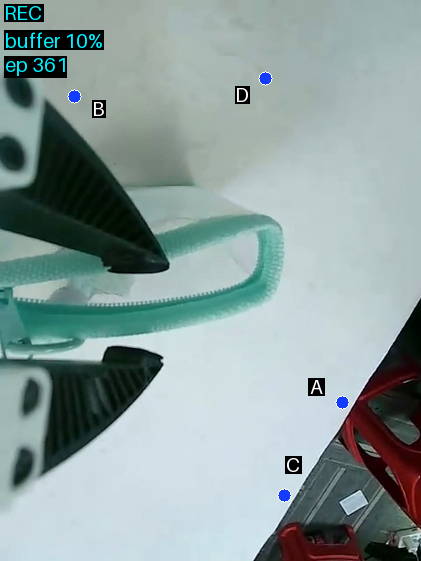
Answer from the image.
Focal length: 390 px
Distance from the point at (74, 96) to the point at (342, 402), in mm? Somewhere around 330 mm.
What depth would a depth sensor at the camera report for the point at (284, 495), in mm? Around 387 mm.
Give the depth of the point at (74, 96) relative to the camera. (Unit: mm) 279 mm, roughly.
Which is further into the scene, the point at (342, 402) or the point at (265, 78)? The point at (342, 402), by depth.
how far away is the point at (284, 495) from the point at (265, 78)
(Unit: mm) Roughly 367 mm.
